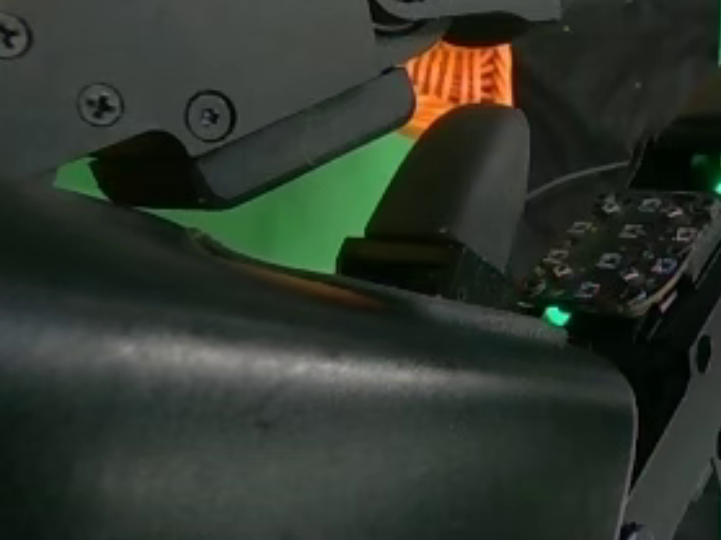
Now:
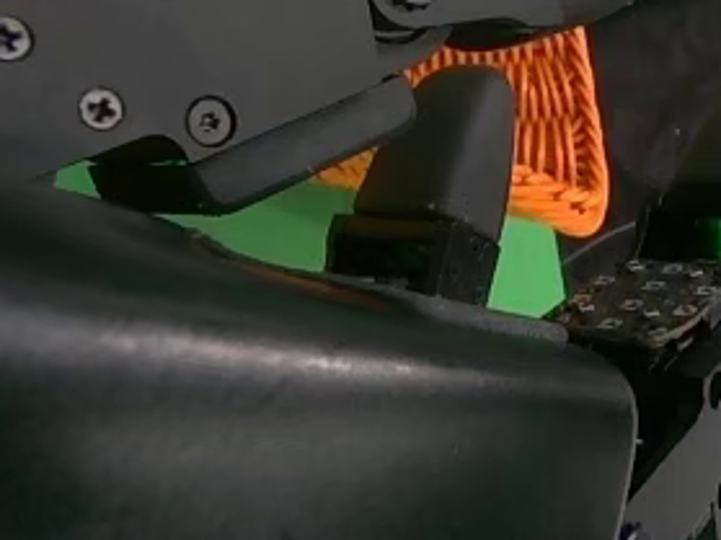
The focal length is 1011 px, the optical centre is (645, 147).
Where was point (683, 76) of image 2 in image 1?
[648, 31]
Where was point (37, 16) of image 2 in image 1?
on the gripper
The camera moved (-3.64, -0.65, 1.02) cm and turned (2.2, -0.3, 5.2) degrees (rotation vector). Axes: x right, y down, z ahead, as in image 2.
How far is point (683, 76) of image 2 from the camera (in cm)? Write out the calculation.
Same point in image 1: (648, 31)
Lens distortion: small
With the camera's turn undone = (648, 31) rotated by (-2.2, 0.3, -5.2) degrees = (645, 70)
Disparity in x = 645 - 683 = -38 px
Pixels from centre = 645 - 645 = 0 px
Depth = (focal length · move right - pixels from centre · move ahead) / disparity = (1011 · (-3.64) - 0 · 1.02) / (-38) = (-3680.04 - 0) / (-38) = -3680.04 / (-38) = 96.8 cm
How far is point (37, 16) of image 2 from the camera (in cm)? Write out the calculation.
Same point in image 1: it moves with the camera, so can't triangulate
Estimated depth ≈ 8.4 cm
